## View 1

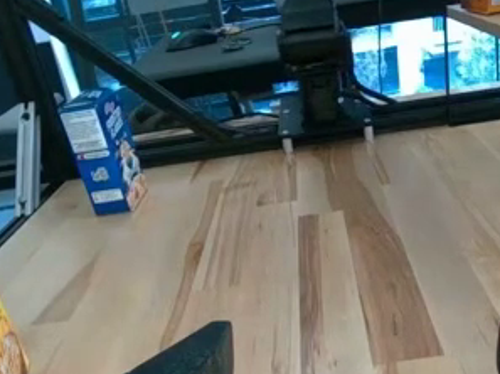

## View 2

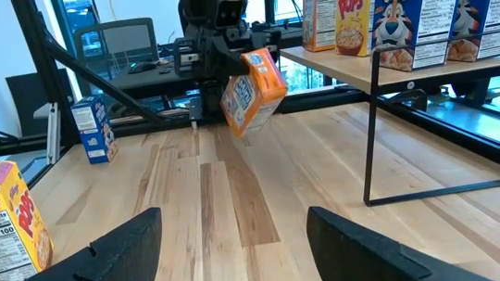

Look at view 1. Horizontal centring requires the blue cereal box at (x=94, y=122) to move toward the right.
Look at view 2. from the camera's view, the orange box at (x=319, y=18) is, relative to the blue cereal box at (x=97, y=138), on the right.
